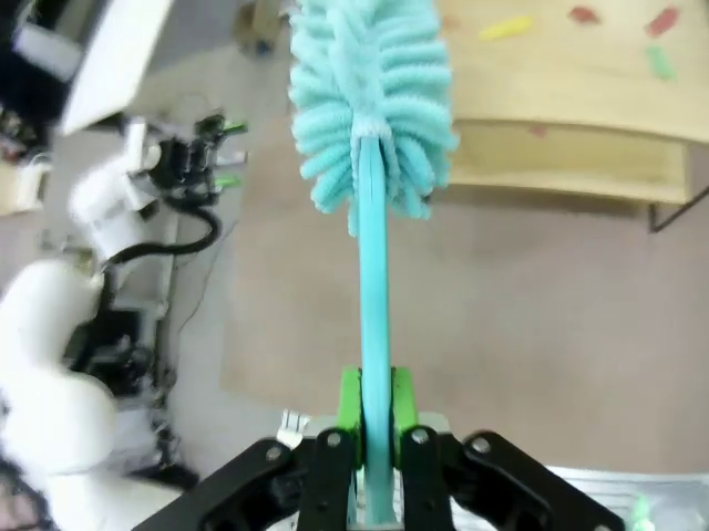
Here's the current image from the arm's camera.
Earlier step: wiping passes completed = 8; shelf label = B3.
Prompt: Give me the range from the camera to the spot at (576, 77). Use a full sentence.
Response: Relative to the camera, the spot at (576, 77) sits at a depth of 25.9 cm.

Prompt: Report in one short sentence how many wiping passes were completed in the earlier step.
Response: 8 wiping passes were completed.

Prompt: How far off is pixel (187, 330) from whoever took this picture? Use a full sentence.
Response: The range from the camera to pixel (187, 330) is 227.0 cm.

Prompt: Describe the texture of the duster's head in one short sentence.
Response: It is fluffy, with rows of soft, fuzzy strands.

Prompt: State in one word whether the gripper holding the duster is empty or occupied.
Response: Occupied

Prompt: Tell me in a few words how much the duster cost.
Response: Can't tell from the photo.

